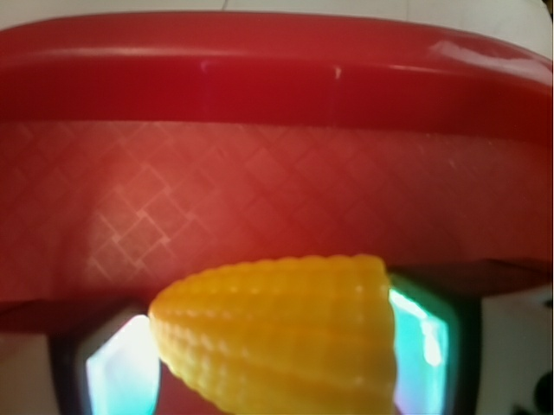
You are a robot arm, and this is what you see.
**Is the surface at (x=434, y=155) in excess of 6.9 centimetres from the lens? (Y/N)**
Y.

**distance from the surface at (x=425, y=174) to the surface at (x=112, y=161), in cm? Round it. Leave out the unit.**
10

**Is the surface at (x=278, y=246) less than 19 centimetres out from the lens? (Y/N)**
Y.

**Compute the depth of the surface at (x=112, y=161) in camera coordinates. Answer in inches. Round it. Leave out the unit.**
3

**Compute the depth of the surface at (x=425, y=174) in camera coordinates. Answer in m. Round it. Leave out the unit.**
0.09

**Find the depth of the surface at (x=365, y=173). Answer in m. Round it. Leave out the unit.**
0.09

